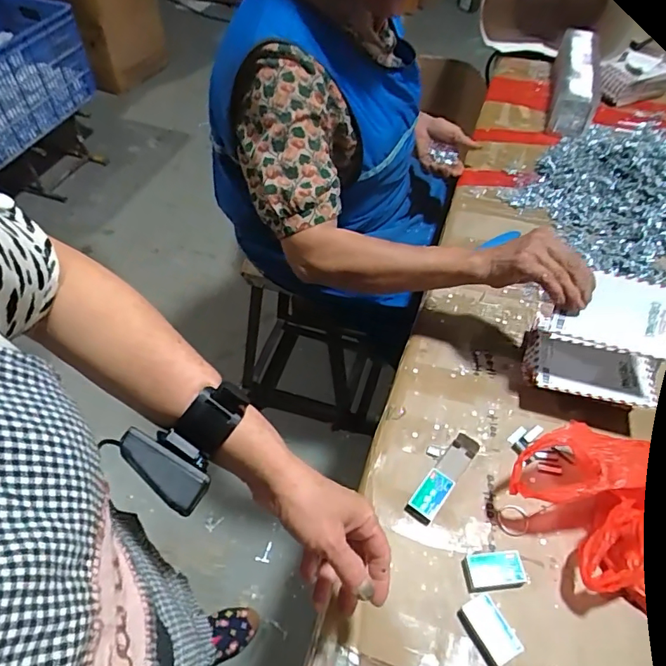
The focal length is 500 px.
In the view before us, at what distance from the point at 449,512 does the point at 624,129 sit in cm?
88.9

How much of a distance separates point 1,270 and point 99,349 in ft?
0.270

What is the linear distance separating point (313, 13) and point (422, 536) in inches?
25.56

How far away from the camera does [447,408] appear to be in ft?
1.982

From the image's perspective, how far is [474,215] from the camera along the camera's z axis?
0.842m

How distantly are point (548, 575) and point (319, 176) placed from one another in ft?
1.691

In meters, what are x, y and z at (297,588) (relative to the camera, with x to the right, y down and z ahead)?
(-0.082, 0.585, 1.143)

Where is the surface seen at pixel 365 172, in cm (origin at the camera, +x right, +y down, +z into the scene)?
(5.0, -24.9, 77.3)

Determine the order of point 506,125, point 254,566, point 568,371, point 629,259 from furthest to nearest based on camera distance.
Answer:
point 254,566 > point 506,125 > point 629,259 > point 568,371

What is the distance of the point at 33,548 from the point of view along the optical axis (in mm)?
166

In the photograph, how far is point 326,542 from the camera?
0.356 meters

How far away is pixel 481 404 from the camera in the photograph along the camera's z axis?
607 mm

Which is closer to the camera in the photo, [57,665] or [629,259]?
[57,665]

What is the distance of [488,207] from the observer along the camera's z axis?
850 millimetres

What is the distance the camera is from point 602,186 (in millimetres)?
843

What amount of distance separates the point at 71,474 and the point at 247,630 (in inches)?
41.36

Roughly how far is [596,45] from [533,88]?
0.736 feet

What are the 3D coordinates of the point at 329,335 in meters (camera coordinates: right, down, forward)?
(-0.011, 0.007, 1.602)

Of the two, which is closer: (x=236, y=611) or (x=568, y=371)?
(x=568, y=371)

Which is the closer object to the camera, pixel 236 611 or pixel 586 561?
pixel 586 561

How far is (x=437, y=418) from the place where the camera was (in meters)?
0.594

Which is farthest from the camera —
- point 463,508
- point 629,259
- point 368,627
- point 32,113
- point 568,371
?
point 32,113

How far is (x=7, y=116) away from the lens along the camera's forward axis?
1.721 metres
